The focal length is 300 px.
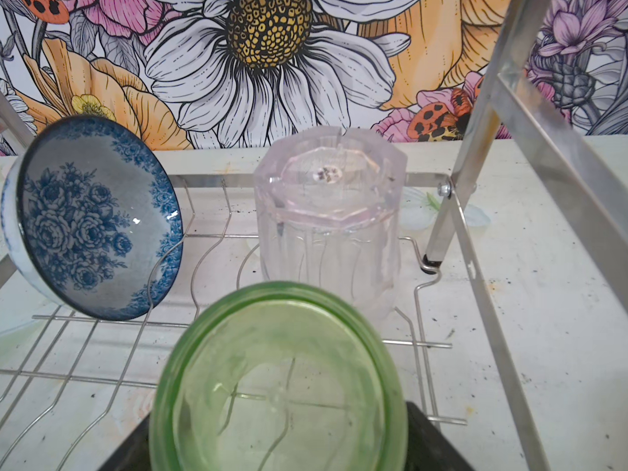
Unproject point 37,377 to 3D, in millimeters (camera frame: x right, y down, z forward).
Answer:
(-218, 104, 210)

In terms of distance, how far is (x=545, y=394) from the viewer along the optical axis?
0.208 metres

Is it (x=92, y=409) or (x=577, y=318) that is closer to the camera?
(x=92, y=409)

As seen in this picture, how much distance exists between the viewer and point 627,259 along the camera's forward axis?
91mm

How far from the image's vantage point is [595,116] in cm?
42.7

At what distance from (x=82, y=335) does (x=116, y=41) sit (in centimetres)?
33.5

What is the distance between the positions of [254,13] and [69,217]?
28.8cm

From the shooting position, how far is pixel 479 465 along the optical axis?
18.1 centimetres

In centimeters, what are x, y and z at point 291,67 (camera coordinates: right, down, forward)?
(-3.1, -19.5, 38.1)

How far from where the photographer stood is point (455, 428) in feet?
0.635

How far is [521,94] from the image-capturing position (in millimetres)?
147

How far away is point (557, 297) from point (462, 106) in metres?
0.257

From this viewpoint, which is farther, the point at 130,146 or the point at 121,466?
the point at 130,146

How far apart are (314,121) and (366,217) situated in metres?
0.341

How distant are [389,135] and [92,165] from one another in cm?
36.8

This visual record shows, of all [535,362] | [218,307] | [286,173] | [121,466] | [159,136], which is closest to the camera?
[121,466]

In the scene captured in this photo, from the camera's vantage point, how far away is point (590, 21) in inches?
14.00

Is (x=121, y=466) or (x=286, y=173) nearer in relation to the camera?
(x=121, y=466)

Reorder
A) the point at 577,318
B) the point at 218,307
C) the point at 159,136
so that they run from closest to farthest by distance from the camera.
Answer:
the point at 218,307
the point at 577,318
the point at 159,136

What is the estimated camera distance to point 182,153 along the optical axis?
1.396 ft

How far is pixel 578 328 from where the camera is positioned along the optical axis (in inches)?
9.42

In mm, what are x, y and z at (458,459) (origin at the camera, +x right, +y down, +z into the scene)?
(29, 42, 61)
